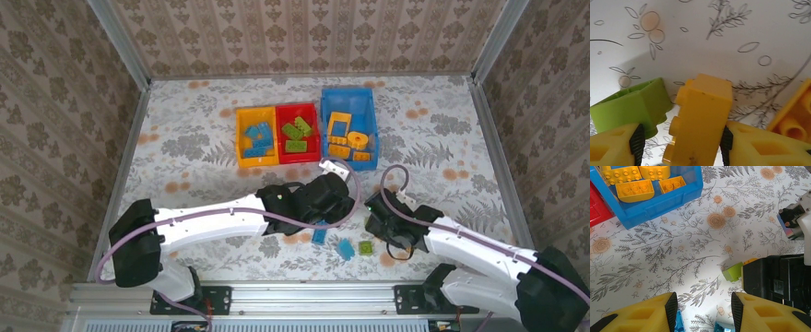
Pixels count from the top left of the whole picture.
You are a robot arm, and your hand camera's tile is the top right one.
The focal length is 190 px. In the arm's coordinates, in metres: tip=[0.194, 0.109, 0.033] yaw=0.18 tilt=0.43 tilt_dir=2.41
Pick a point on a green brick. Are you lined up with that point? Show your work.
Green brick: at (631, 109)
Where the gripper would land: (681, 130)
Gap right in the picture: about -0.023 m
Gap up in the picture: about 0.011 m
Picture right, in the arm's axes = (cos(yaw), sin(yaw)) = (cos(0.18), sin(0.18)) = (0.984, 0.179)
Picture up, in the arm's axes = (-sin(yaw), cos(yaw)) = (-0.179, 0.984)
Move = gap right * picture right + gap up * picture up = -0.023 * (0.984, 0.179) + 0.011 * (-0.179, 0.984) = (-0.025, 0.007) m
New position = tip + move = (0.194, 0.109) + (-0.025, 0.007) = (0.169, 0.116) m
Length of the move = sqrt((-0.025)^2 + 0.007^2) = 0.026 m
Lined up (within 0.02 m)? 0.026 >= 0.02, so no
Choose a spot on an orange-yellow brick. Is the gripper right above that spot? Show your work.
Orange-yellow brick: at (702, 107)
Where the gripper would land: (681, 130)
Gap right in the picture: about 0.011 m
Gap up in the picture: about 0.016 m
Picture right, in the arm's axes = (cos(yaw), sin(yaw)) = (cos(0.18), sin(0.18)) = (0.984, 0.179)
Picture up, in the arm's axes = (-sin(yaw), cos(yaw)) = (-0.179, 0.984)
Move = gap right * picture right + gap up * picture up = 0.011 * (0.984, 0.179) + 0.016 * (-0.179, 0.984) = (0.008, 0.018) m
New position = tip + move = (0.194, 0.109) + (0.008, 0.018) = (0.202, 0.127) m
Length of the move = sqrt(0.008^2 + 0.018^2) = 0.01970 m
Lined up (within 0.02 m)? 0.01970 < 0.02, so yes
